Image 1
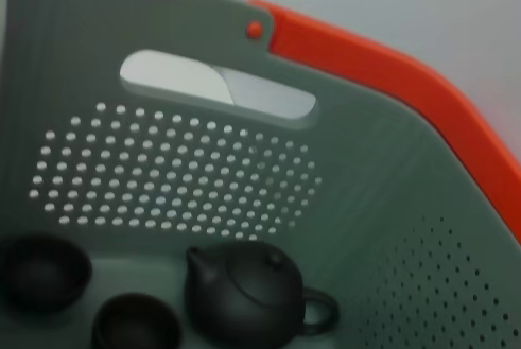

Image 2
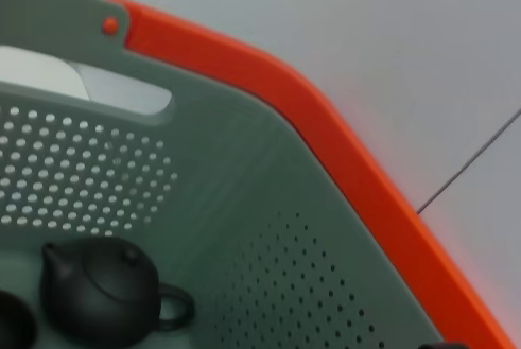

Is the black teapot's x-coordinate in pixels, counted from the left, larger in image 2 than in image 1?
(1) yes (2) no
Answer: 2
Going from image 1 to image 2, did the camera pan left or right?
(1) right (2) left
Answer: 1
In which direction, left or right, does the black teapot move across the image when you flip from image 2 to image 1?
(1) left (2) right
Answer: 2
